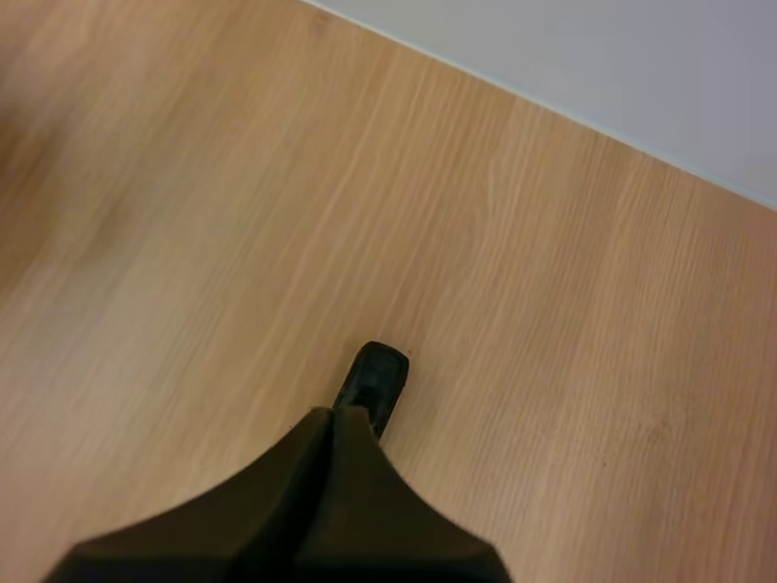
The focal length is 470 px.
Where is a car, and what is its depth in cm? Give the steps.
Position in the image: (378, 380)
Edge pixels: (348, 375), (397, 398)
Size in the image = sqrt((397 - 348)^2 + (398 - 375)^2) = 54 px
Physical size: about 3.4 cm
Depth = focal length * physical size / size in the image = 470 * 3.4 / 54 = 29.6 cm
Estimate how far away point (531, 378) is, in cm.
33.4
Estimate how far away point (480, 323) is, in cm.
34.1
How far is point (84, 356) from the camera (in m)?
0.278
